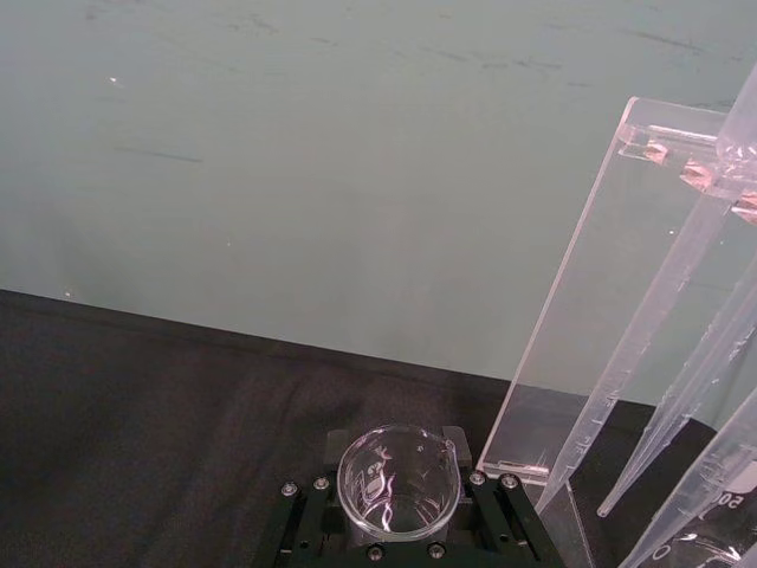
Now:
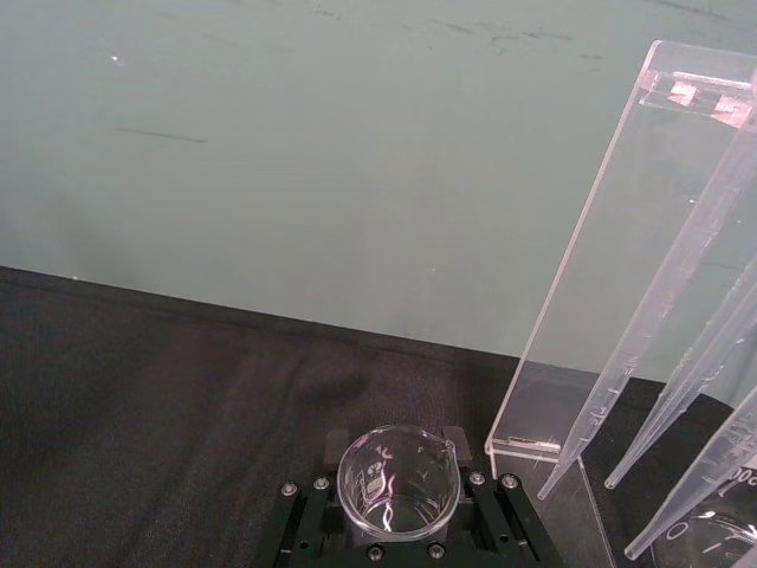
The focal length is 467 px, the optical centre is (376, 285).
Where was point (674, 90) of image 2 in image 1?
[649, 144]
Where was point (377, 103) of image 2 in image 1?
[372, 126]
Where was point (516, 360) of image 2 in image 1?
[507, 383]
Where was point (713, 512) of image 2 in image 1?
[695, 535]
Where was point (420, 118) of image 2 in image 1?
[413, 141]
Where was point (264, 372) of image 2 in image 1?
[261, 396]
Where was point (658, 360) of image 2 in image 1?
[646, 377]
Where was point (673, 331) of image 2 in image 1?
[660, 349]
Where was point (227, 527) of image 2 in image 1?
[226, 552]
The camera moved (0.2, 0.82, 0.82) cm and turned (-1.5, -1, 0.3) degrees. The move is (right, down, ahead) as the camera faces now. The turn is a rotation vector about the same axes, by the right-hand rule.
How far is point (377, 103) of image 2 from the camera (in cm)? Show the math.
In image 1: (372, 126)
Lens distortion: small
Corrected for the turn = (372, 126) rotated by (1.5, 1, -0.3) degrees = (379, 112)
Parallax in y = 112 - 103 = 9 px, too small to triangulate
Estimated depth: about 56.8 cm
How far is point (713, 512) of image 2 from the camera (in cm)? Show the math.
In image 1: (695, 535)
Lens distortion: small
Corrected for the turn = (695, 535) rotated by (1.5, 1, -0.3) degrees = (704, 521)
Parallax in x = 704 - 713 = -9 px, too small to triangulate
Estimated depth: about 21.6 cm
